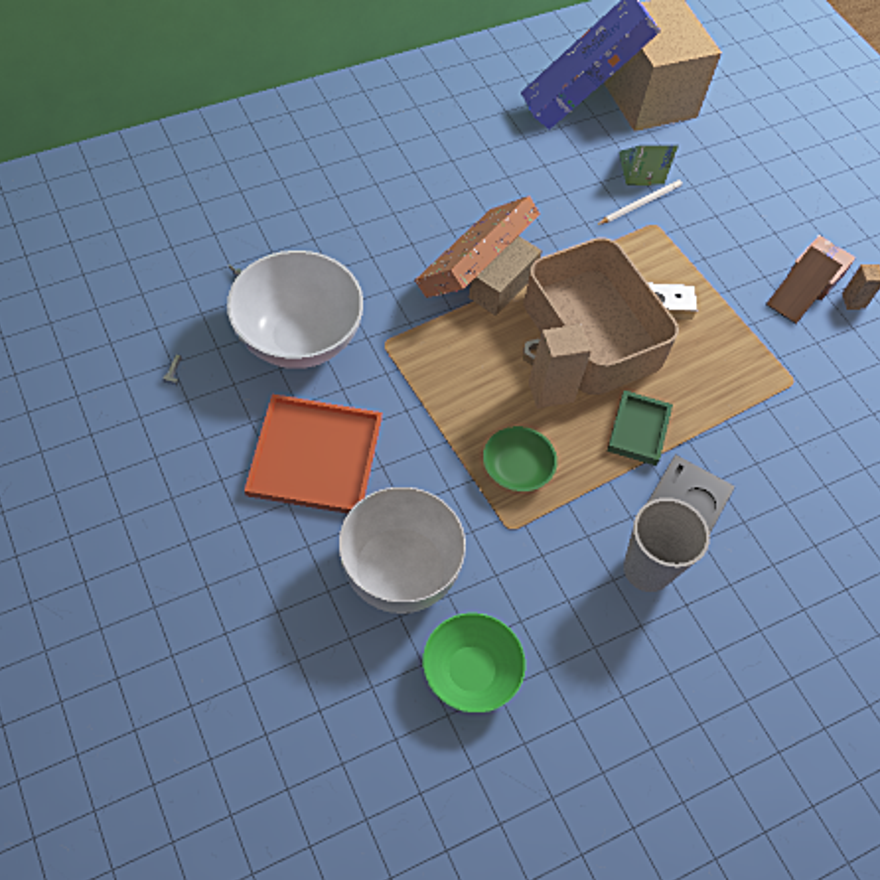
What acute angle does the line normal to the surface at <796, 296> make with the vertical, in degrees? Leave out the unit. 32
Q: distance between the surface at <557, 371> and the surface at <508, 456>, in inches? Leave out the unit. 4
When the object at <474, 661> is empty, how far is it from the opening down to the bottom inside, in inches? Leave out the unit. 1
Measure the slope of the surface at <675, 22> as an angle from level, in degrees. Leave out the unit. 0
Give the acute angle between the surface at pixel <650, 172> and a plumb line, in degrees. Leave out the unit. 0
